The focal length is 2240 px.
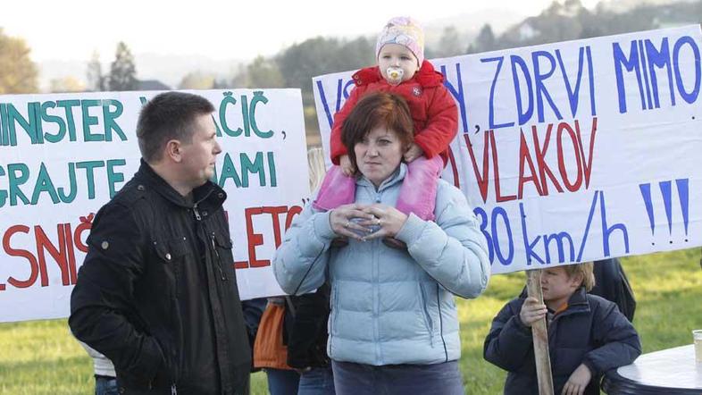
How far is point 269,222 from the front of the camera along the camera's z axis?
9820mm

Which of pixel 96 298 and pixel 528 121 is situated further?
pixel 528 121

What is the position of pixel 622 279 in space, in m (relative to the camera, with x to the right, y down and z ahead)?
(1.37, 0.41, 11.25)

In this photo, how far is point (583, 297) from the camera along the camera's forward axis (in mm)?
9655

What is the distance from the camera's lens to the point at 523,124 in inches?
379

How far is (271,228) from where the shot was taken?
32.2 ft

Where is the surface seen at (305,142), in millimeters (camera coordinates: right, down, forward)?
(-204, -248, 10100)

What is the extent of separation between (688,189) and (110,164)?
8.20 feet

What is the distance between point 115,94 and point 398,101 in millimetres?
1974

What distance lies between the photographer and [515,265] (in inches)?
373

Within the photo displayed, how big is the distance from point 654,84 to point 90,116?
8.04ft

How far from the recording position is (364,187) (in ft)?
26.5

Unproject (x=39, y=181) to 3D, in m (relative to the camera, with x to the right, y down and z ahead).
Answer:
(-1.28, -0.06, 9.23)

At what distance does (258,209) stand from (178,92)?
174 centimetres

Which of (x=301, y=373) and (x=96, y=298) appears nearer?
(x=96, y=298)

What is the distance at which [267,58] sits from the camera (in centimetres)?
3701

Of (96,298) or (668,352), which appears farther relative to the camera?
(668,352)

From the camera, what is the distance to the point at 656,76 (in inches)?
385

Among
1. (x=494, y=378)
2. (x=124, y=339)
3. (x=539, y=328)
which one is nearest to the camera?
(x=124, y=339)

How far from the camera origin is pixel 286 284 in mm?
8155

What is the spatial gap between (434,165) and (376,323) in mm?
710

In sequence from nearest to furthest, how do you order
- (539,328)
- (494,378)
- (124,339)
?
(124,339)
(539,328)
(494,378)

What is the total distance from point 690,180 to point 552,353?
38.1 inches
